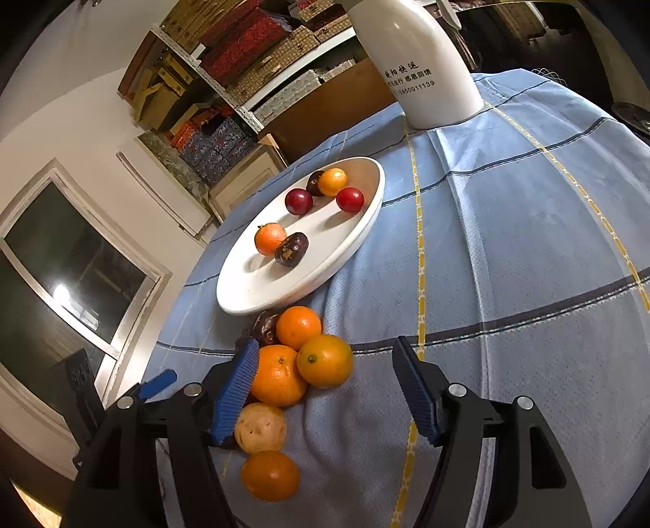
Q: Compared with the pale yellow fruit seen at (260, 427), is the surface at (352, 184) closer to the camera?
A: no
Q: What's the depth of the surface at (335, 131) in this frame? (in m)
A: Estimated at 1.072 metres.
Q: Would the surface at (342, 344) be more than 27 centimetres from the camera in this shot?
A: no
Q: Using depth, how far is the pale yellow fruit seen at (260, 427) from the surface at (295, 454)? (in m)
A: Estimated: 0.032 metres.
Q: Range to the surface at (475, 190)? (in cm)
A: Close to 18.9 centimetres.
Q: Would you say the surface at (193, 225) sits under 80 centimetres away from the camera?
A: no
